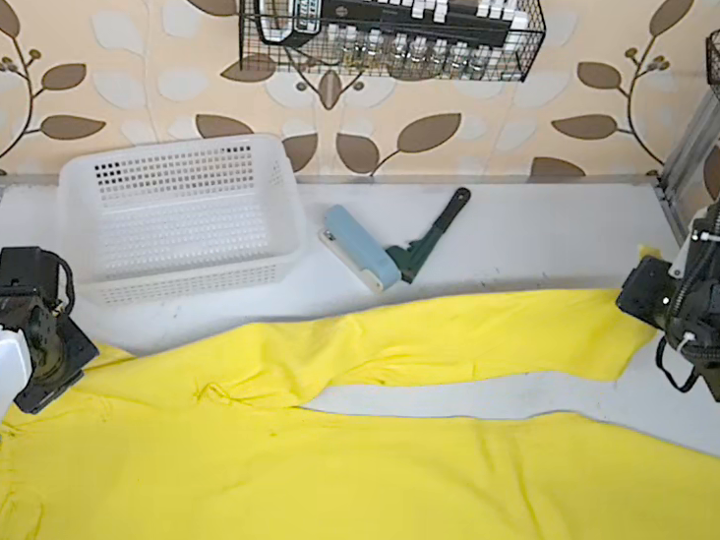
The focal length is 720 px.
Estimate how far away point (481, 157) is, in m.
1.24
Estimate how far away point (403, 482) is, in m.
0.91
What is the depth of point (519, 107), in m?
1.15
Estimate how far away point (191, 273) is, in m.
1.01
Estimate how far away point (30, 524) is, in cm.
86.0
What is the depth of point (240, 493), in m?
0.90
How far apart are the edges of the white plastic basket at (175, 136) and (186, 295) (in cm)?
27.4
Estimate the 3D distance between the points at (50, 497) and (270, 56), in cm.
69.4
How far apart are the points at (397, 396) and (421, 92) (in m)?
0.48
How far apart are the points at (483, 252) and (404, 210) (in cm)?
14.3
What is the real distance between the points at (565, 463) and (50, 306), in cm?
65.7
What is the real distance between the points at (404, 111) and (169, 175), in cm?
38.9
